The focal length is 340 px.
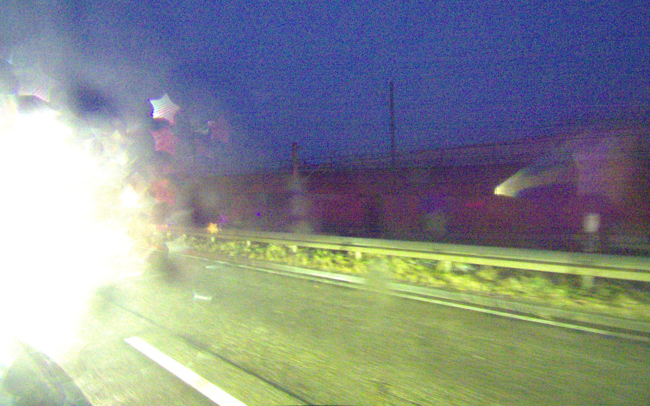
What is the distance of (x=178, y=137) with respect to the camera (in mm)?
43471

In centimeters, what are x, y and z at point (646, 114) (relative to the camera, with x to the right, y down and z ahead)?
(1653, -432, 1711)

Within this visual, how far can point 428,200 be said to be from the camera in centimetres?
2566

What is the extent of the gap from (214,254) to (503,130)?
1999cm

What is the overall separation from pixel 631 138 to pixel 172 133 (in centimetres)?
4356

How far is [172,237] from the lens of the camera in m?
13.6

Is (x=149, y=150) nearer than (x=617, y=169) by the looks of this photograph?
No

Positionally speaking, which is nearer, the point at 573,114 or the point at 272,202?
the point at 573,114

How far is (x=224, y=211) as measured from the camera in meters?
47.1

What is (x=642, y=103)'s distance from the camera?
17242 millimetres

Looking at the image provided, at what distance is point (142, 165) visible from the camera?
17520 millimetres

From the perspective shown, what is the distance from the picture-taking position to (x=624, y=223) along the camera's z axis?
17940 millimetres

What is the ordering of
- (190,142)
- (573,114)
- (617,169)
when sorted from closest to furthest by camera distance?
(617,169) < (573,114) < (190,142)

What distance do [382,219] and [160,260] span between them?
1714cm

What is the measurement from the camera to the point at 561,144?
1972 centimetres

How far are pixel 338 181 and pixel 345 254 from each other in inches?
532

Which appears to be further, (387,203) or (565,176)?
(387,203)

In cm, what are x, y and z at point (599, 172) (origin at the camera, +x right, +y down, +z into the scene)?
(1062, -110, 1281)

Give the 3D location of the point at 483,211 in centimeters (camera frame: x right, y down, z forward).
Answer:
(1108, 66, 2287)

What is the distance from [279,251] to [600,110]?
19688mm

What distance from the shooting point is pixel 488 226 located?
2267 centimetres

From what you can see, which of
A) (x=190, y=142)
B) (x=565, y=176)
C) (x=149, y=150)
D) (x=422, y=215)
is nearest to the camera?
(x=565, y=176)

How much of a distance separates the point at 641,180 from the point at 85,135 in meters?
23.3
